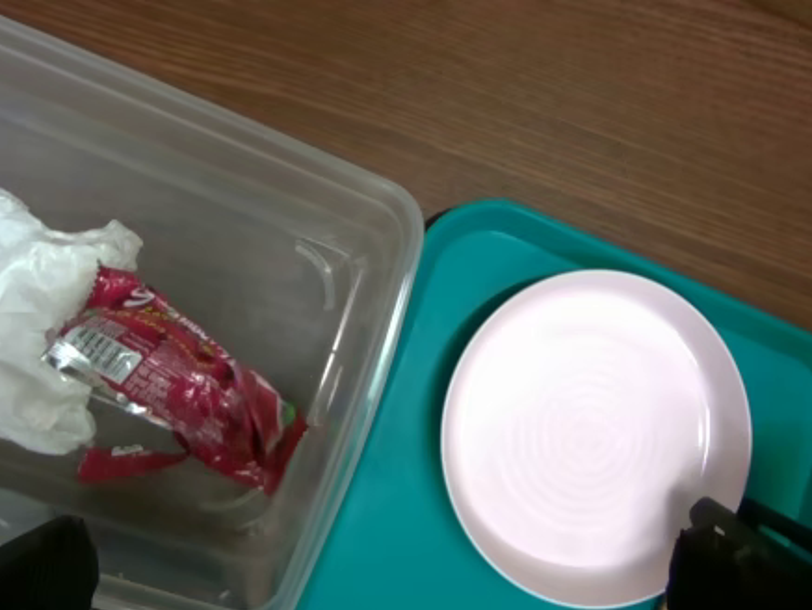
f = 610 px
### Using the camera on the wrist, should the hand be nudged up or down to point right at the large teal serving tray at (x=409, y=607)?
down

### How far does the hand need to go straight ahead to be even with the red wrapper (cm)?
15.2

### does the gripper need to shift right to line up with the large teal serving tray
Yes.

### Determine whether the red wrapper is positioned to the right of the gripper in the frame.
No.

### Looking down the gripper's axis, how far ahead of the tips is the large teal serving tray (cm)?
16.2

